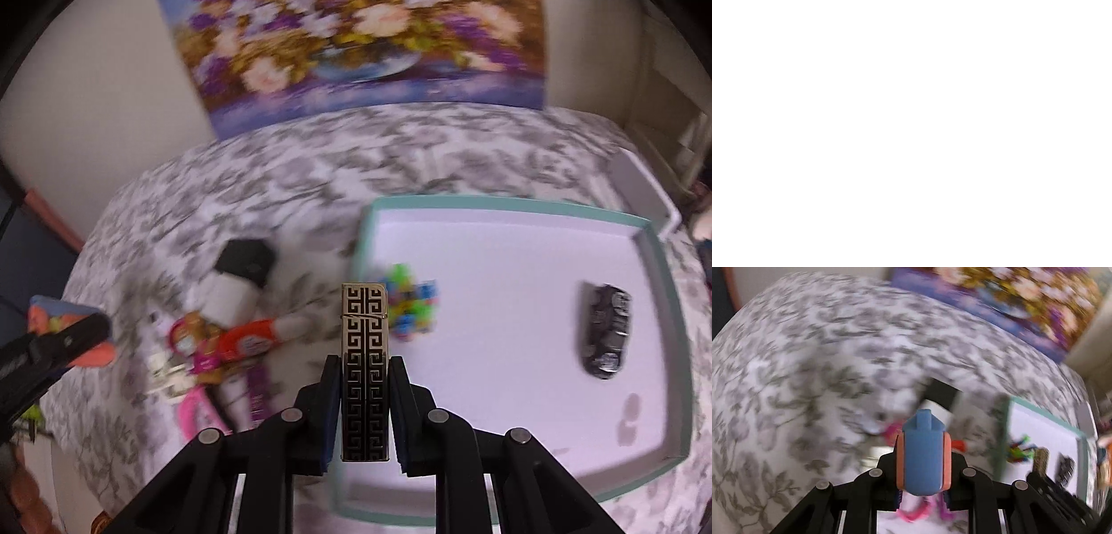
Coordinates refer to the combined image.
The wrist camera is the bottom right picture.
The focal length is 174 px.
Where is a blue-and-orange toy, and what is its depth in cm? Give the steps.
Pixel: (924, 455)
Edges: (895, 452), (951, 452)
Apparent size = 951 - 895 = 56 px
True size: about 2.5 cm
Depth = focal length * true size / apparent size = 174 * 2.5 / 56 = 7.8 cm
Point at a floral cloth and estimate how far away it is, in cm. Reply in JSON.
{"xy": [793, 370], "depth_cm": 24.0}
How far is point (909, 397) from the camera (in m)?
0.265
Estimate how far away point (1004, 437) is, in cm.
24.1
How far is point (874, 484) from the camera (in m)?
0.070
